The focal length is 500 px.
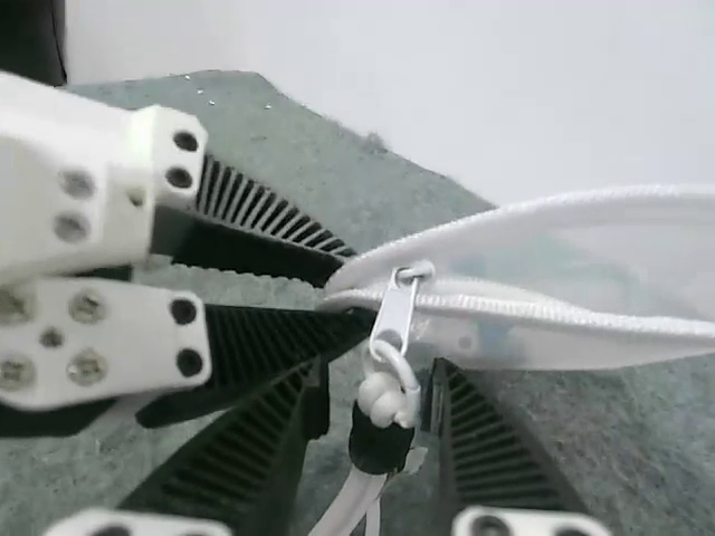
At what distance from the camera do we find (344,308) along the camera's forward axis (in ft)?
0.52

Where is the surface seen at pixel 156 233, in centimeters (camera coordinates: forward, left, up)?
(12.0, 5.0, 0.8)

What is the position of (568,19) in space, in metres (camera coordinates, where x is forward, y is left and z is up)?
(0.398, -0.158, 0.196)

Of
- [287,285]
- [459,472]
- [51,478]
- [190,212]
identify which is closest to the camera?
[459,472]

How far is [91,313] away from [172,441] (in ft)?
0.56

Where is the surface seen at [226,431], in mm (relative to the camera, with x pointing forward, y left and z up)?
(95, 27, -31)

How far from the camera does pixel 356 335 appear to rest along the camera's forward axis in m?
0.16

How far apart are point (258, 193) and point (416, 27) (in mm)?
412

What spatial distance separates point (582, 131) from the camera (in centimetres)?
43.4

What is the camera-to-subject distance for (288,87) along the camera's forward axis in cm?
63.6

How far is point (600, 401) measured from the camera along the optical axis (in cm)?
29.9

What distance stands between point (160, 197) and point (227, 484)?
6.3cm

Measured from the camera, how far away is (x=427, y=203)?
49.5cm

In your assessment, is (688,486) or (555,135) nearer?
(688,486)

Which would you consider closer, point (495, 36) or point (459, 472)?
point (459, 472)

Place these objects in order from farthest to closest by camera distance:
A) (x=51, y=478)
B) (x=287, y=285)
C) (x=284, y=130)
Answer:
(x=284, y=130) > (x=287, y=285) > (x=51, y=478)

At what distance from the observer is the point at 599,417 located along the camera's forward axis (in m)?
0.29

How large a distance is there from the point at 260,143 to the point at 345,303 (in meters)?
0.41

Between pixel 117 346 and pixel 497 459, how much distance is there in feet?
0.24

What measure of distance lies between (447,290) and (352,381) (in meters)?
0.15

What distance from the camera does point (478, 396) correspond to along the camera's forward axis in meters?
0.11

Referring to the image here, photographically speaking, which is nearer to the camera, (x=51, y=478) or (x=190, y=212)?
(x=190, y=212)

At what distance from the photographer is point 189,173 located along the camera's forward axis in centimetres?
12.0
